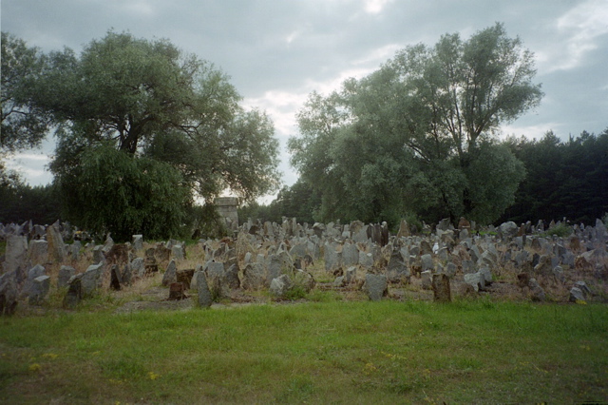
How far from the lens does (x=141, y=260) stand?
27.9 ft

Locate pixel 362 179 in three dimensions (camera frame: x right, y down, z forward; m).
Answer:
(3.44, -1.37, 24.39)

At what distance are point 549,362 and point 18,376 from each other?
4.43 meters

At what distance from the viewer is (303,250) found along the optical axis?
11078mm

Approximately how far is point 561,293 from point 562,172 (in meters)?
21.2

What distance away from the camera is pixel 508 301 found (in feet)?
20.8

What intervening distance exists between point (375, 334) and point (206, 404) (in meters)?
2.29

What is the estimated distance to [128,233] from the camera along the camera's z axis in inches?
642

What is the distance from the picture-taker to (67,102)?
481 inches

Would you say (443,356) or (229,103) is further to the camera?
(229,103)

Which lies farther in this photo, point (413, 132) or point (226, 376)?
point (413, 132)

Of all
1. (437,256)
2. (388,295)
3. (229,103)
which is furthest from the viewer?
(229,103)

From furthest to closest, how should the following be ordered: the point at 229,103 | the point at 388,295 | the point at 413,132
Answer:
the point at 413,132
the point at 229,103
the point at 388,295

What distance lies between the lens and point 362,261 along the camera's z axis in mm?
9828

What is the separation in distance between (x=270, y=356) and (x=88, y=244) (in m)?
10.0

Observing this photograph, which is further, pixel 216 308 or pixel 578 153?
pixel 578 153

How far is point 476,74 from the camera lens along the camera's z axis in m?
24.6

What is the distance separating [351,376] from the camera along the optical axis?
3.52 m

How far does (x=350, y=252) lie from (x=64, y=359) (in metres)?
7.31

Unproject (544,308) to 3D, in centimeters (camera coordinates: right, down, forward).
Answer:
(338, 149, 582)

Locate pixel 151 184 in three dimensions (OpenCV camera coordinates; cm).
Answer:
(-597, -69, 1622)

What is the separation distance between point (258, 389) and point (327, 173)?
28.0 meters

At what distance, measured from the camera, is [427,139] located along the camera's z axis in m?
25.4
